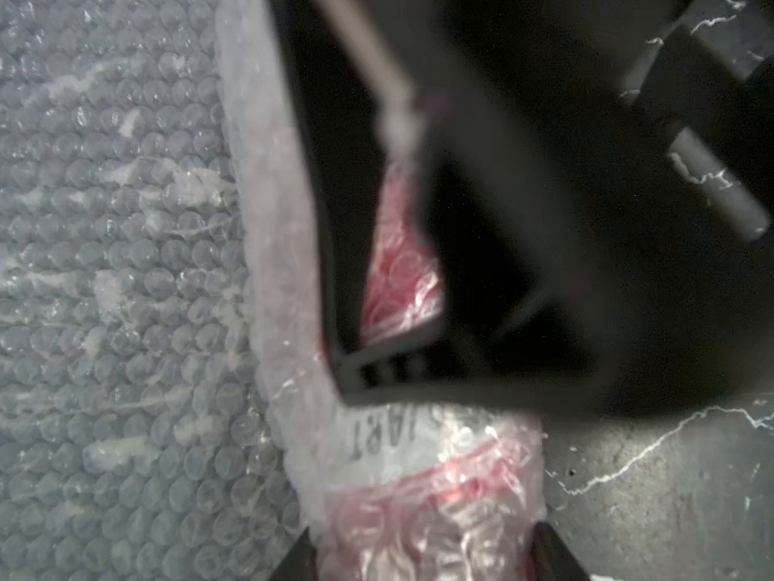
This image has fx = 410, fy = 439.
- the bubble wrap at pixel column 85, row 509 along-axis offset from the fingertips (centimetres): 3.5
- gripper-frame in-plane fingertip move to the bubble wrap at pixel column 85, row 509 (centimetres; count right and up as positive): -12.0, -3.1
